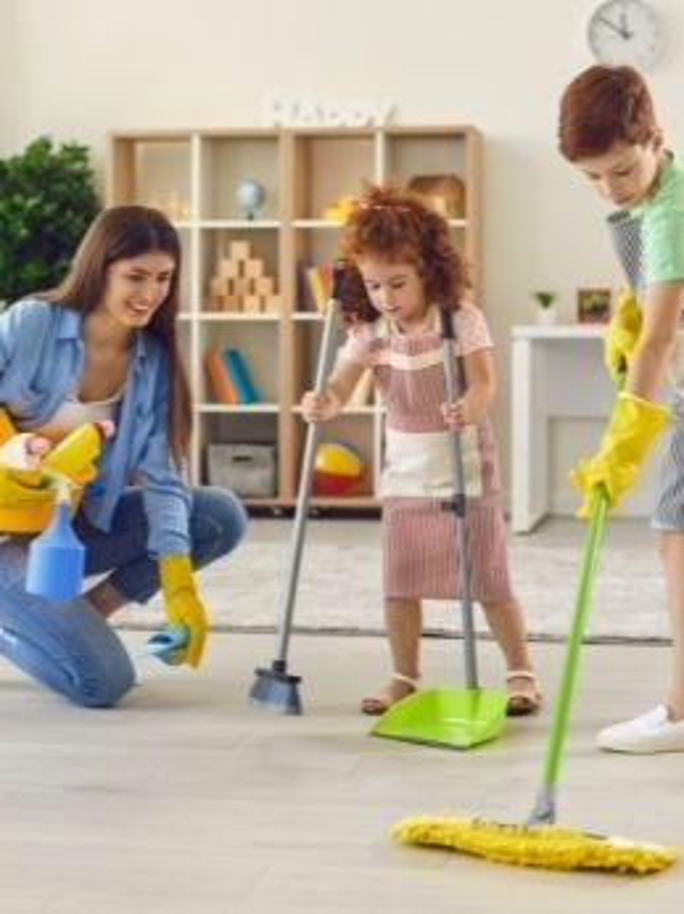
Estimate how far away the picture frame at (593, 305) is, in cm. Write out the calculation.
Edge pixels: (575, 305), (611, 305)
Physical size ≈ 12.4 cm
Apparent size = 611 − 575 = 36 px
Focal length ≈ 2040 px
Distance = focal length × physical size ÷ apparent size = 2040 × 12.4 ÷ 36 = 702.7 cm
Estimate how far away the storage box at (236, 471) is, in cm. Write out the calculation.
Edge pixels: (204, 471), (276, 471)
Physical size ≈ 25.8 cm
Apparent size = 276 − 204 = 72 px
Distance = focal length × physical size ÷ apparent size = 2040 × 25.8 ÷ 72 = 731.0 cm
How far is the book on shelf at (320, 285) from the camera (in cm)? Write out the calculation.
Edge pixels: (317, 264), (317, 312)
Physical size ≈ 17.2 cm
Apparent size = 312 − 264 = 48 px
Distance = focal length × physical size ÷ apparent size = 2040 × 17.2 ÷ 48 = 731.0 cm
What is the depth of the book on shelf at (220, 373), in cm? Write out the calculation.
Edge pixels: (207, 347), (226, 404)
Physical size ≈ 22.0 cm
Apparent size = √((226 − 207)² + (404 − 347)²) = 60 px
Distance = focal length × physical size ÷ apparent size = 2040 × 22.0 ÷ 60 = 748.0 cm
